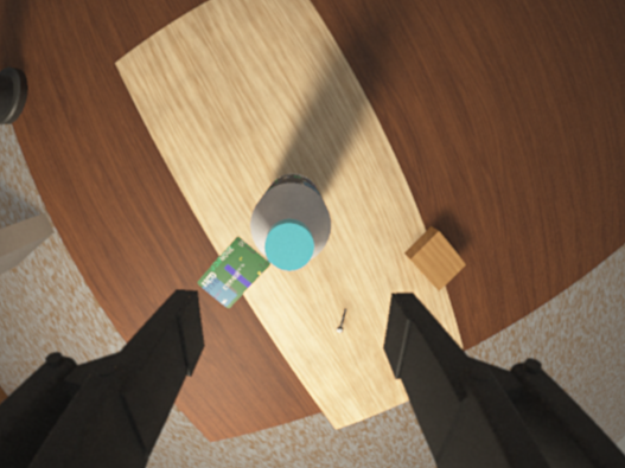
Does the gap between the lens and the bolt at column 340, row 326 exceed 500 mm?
No
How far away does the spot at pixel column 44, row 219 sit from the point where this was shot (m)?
Approximately 1.15 m
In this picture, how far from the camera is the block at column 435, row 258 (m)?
Approximately 0.37 m
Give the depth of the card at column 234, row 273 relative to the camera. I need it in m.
Approximately 0.39 m
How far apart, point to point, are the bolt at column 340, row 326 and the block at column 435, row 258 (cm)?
Approximately 15 cm
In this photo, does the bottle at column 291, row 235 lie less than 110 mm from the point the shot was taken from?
No
